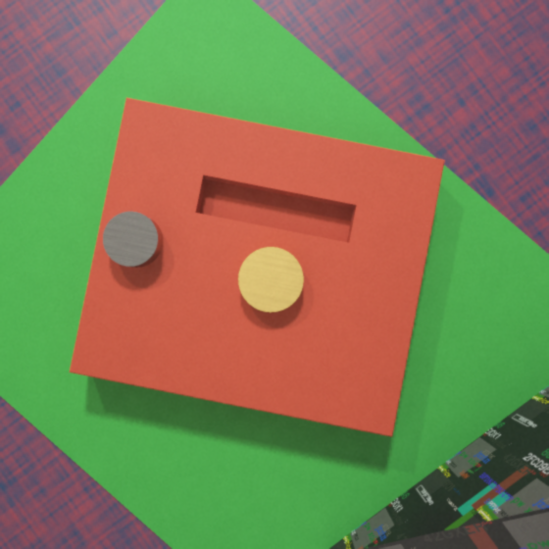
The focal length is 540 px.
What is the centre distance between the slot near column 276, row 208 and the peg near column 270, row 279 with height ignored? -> 33 millimetres.
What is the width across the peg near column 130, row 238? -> 24 millimetres.
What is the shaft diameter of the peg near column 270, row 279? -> 29 millimetres.
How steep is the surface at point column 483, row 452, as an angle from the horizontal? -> 90°.
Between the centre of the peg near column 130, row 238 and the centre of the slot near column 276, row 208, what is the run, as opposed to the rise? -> 66 millimetres.
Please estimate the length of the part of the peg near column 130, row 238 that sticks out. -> 12 millimetres.
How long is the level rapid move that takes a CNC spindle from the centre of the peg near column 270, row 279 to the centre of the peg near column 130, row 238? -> 64 millimetres.
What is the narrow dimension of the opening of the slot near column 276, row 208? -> 18 millimetres.
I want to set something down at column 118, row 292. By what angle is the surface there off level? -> 0°.
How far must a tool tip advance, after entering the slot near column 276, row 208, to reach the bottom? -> 10 millimetres.
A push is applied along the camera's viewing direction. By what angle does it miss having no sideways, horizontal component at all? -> 2°.
